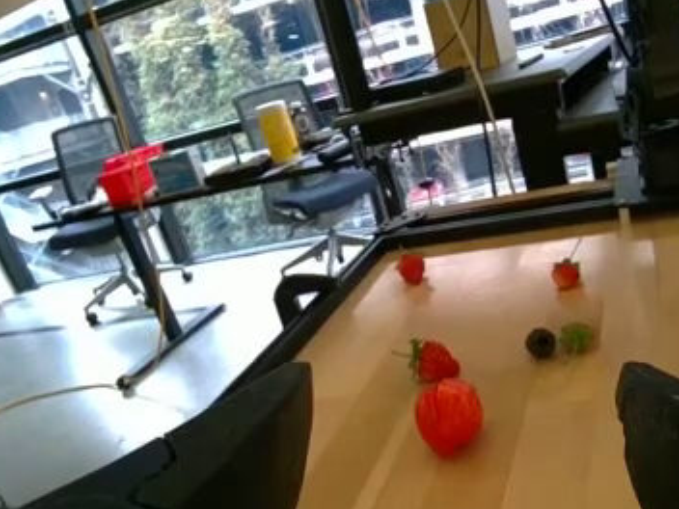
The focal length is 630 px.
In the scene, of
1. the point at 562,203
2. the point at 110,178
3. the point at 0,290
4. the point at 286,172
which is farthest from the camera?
the point at 0,290

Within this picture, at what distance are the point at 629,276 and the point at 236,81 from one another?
320.6 centimetres

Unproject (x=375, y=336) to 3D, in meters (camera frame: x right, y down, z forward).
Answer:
(0.036, 0.080, 0.604)

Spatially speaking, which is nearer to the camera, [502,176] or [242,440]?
[242,440]

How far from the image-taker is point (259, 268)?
3614 millimetres

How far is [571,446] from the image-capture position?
36.5cm

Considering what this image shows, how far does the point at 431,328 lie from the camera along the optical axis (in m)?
0.58

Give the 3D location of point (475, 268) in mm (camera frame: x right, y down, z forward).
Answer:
(154, 16, 694)

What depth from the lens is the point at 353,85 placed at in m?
1.24

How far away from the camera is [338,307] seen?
705 mm

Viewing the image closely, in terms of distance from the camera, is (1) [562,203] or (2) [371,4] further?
(2) [371,4]

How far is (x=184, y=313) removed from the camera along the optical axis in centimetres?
322.7

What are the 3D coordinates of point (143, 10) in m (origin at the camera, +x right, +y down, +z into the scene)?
(-1.036, -1.307, 3.547)

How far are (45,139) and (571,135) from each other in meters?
3.76

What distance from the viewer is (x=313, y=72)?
3363 mm

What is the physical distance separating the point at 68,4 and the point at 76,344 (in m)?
1.86

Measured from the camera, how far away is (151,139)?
3.78 m

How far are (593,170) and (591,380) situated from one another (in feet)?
2.30

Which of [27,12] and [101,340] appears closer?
[101,340]

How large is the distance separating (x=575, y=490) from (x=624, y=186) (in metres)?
0.50

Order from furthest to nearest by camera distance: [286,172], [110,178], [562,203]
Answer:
[110,178] > [286,172] > [562,203]

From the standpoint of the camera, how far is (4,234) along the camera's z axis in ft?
14.27

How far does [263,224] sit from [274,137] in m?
1.49
